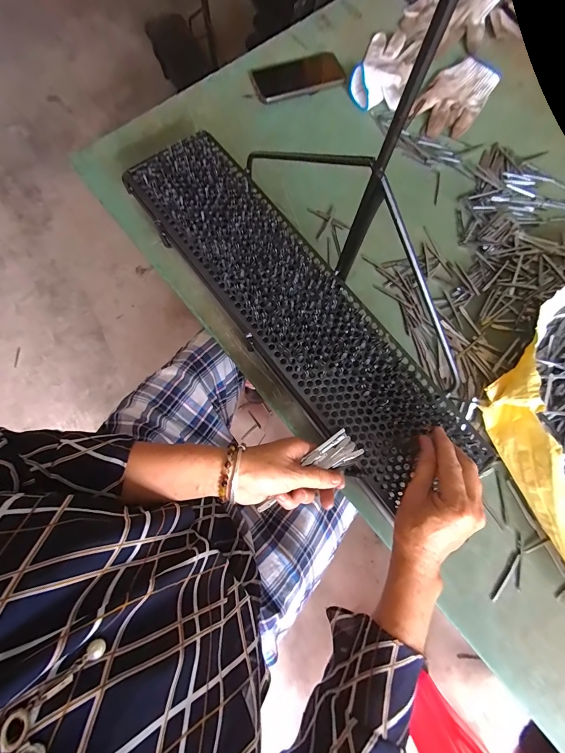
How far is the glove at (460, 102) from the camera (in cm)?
58.4
